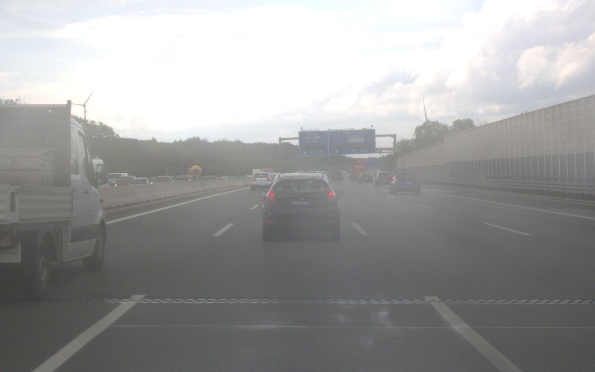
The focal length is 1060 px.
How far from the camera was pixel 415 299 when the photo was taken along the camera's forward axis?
1248cm

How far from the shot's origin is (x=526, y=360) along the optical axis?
27.9ft

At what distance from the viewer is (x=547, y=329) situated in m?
10.3

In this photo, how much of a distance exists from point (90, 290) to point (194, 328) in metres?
3.38

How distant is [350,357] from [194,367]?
1.28 metres

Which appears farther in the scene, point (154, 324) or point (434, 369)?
point (154, 324)

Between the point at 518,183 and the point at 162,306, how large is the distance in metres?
64.4

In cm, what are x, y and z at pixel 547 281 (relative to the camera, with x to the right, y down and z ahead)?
(345, 134, 1452)

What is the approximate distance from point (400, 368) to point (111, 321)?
358cm

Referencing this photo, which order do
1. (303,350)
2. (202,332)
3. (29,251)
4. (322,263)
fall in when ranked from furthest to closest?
1. (322,263)
2. (29,251)
3. (202,332)
4. (303,350)

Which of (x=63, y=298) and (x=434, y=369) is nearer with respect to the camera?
(x=434, y=369)

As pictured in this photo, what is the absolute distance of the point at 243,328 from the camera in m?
10.3

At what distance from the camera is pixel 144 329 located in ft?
33.5

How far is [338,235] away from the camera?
832 inches

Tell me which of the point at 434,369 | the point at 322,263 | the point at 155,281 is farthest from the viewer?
the point at 322,263

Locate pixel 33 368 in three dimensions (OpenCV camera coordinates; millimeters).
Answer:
(-2007, 1421, 8143)

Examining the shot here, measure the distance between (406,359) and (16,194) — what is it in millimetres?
4384

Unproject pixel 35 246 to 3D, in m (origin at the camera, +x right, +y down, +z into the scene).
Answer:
(-2.96, 0.73, 12.07)

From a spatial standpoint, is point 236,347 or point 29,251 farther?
point 29,251

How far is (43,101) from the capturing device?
12.0 m

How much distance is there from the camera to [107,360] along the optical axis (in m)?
8.50

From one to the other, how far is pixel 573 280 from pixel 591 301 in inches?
87.7

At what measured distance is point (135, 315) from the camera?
11246 mm
